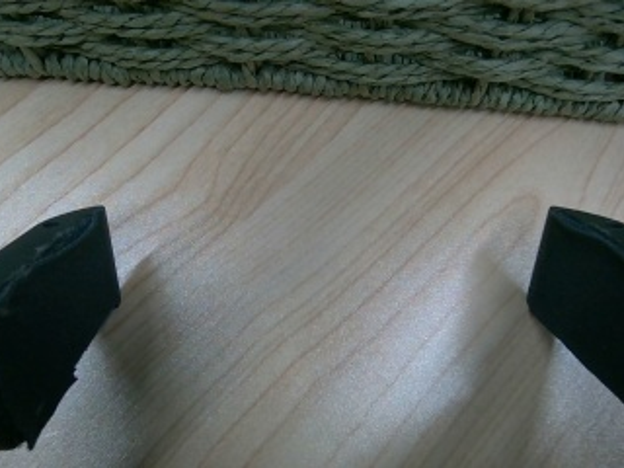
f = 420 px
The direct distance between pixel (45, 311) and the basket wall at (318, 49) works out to 85 mm.
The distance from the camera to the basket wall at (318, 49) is 107 mm.
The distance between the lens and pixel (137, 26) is 103 mm.
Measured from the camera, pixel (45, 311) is 63 mm away.
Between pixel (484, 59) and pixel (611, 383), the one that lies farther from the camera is pixel (484, 59).
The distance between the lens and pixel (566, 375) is 93 mm.
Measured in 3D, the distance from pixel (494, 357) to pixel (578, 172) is 56 mm.
